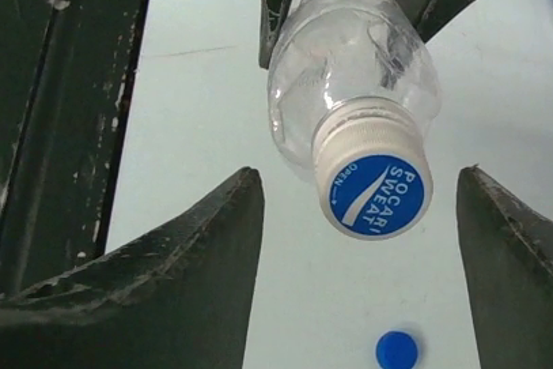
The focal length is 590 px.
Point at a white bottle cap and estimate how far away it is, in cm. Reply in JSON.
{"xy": [370, 162], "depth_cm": 13.9}
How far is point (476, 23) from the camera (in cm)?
58.7
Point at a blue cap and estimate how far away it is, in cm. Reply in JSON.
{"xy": [397, 349], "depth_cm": 43.8}
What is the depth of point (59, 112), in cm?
41.6
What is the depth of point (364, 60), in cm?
17.5
